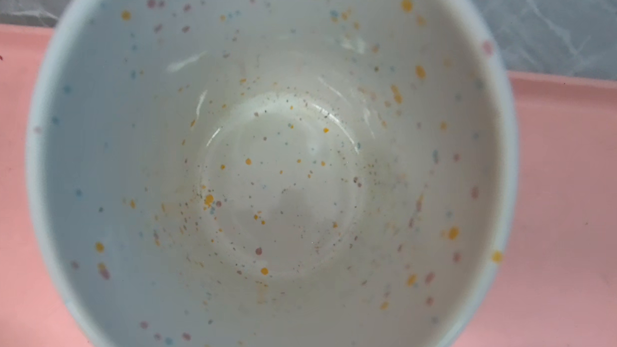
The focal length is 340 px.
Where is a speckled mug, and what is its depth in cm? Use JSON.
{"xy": [272, 145], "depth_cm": 14.5}
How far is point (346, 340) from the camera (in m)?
0.076
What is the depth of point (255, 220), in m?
0.146
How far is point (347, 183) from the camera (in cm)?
14.3
